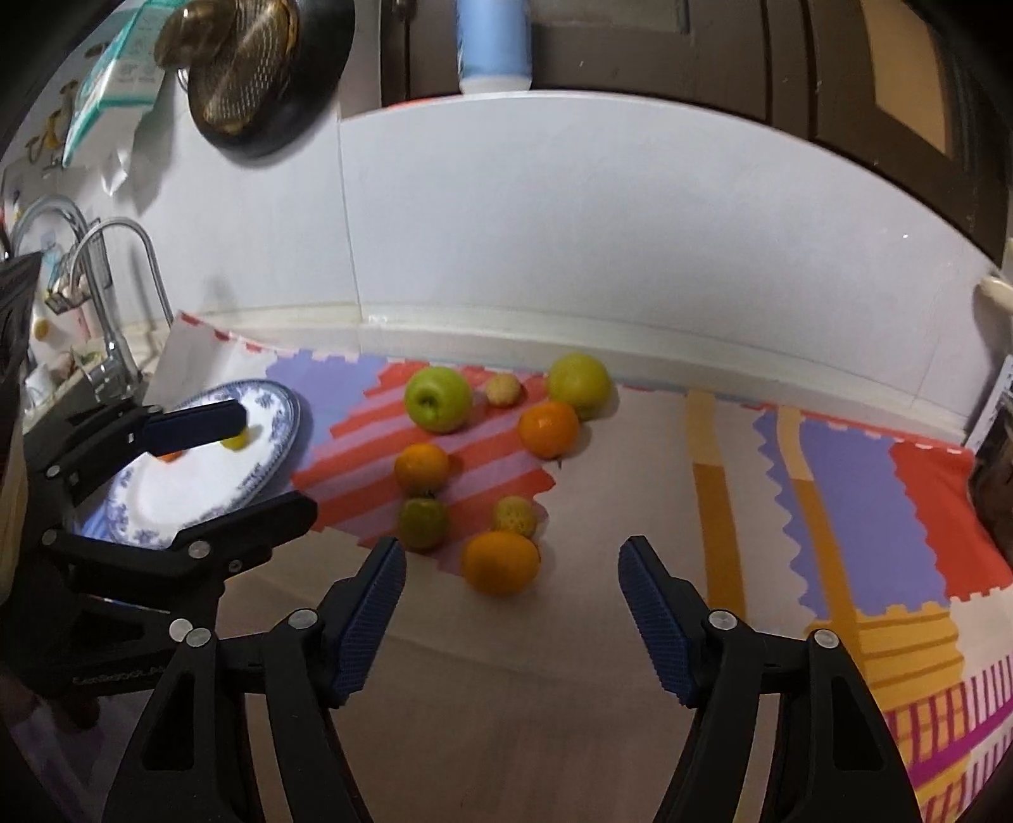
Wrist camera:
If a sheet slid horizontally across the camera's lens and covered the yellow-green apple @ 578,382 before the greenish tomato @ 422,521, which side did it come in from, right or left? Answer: Right.
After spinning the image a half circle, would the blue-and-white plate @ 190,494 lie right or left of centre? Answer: Right.
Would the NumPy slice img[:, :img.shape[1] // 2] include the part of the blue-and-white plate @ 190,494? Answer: Yes.
